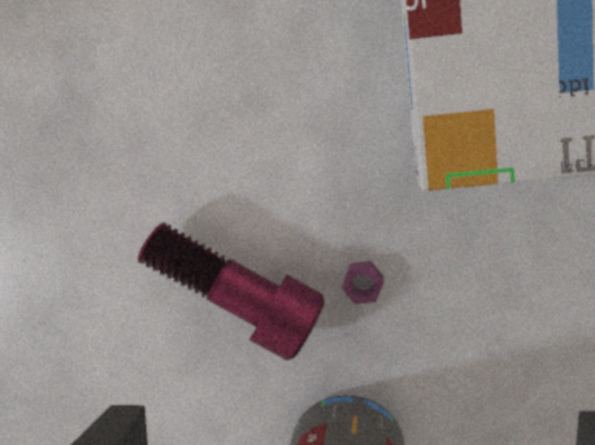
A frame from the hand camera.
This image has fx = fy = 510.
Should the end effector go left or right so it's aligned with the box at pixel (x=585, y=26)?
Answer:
right
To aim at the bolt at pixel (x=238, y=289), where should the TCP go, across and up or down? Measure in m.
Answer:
0.049 to the left; 0.003 up
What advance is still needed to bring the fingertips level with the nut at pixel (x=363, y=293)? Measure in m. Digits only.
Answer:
0.102
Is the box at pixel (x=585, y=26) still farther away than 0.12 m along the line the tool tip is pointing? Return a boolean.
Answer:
False
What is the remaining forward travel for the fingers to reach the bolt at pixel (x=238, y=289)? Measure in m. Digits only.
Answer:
0.084
